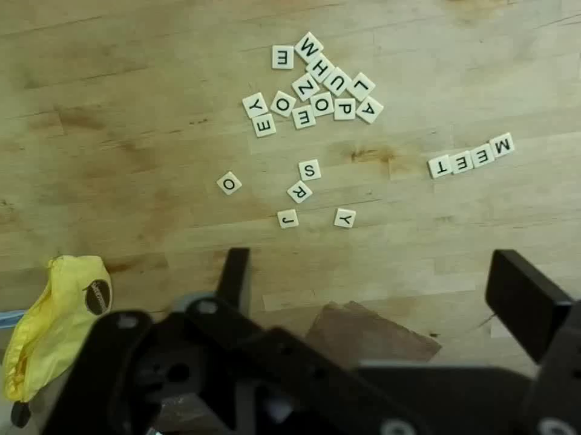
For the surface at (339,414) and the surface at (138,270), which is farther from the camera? The surface at (138,270).
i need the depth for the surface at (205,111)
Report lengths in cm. 41.0 cm.
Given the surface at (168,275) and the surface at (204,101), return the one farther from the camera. The surface at (168,275).
